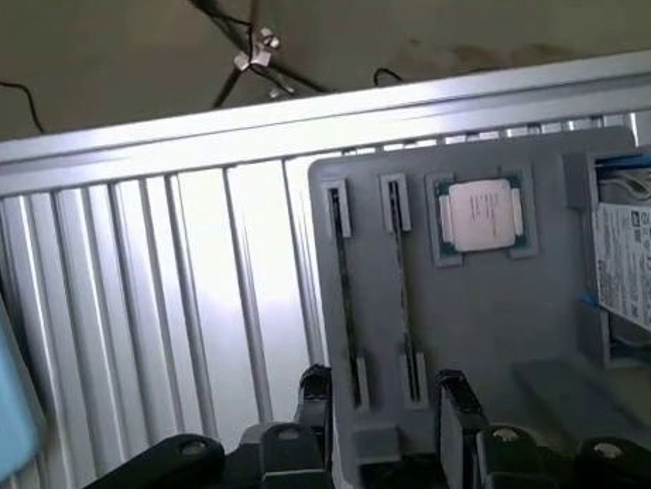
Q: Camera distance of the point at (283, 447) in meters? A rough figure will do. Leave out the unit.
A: 0.10
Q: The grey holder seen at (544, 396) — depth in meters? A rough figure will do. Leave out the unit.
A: 0.30
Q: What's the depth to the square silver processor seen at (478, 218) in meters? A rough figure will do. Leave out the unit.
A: 0.33
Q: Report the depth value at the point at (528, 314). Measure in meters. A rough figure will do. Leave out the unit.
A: 0.35
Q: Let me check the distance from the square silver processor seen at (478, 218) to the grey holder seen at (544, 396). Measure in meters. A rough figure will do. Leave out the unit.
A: 0.11
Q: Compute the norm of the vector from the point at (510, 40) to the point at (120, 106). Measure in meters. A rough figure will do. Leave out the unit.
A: 0.90
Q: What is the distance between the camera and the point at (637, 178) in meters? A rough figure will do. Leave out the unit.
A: 0.27
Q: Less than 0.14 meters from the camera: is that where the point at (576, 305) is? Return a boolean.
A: False
